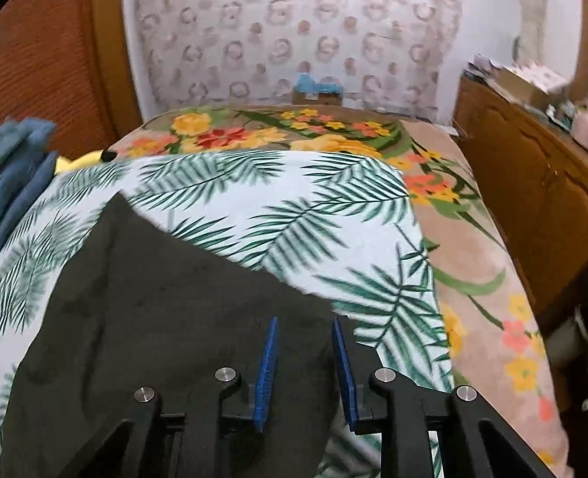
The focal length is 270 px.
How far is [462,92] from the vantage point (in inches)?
55.91

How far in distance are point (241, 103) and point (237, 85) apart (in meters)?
0.149

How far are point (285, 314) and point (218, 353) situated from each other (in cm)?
4.6

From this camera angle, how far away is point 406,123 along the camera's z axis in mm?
1094

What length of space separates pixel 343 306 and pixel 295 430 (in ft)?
0.270

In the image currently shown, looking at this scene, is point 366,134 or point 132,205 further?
point 366,134

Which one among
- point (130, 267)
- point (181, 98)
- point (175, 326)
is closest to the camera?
point (175, 326)

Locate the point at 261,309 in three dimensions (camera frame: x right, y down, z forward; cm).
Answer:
(-2.0, 4.2, 16.0)

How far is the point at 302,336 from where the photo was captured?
0.147 metres

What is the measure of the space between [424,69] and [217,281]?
1.927 metres

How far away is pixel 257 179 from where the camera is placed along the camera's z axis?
0.872 feet

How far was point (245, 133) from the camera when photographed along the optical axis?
100.7 cm

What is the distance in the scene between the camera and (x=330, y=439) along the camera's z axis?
0.350 feet

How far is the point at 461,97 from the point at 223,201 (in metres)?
1.975

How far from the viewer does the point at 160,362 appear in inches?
5.13

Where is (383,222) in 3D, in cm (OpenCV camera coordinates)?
(7.4, -1.5, 22.0)

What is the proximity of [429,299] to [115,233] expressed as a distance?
0.250m

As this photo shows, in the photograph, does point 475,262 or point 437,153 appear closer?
point 475,262

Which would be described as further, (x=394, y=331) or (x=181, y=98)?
(x=181, y=98)

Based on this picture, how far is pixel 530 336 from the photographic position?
37.1 centimetres

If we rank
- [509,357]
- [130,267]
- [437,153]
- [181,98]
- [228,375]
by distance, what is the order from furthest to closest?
[181,98] > [437,153] > [509,357] > [130,267] > [228,375]

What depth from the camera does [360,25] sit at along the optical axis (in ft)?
4.324

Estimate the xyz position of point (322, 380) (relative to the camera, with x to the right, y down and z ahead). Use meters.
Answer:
(0.015, 0.073, 0.127)
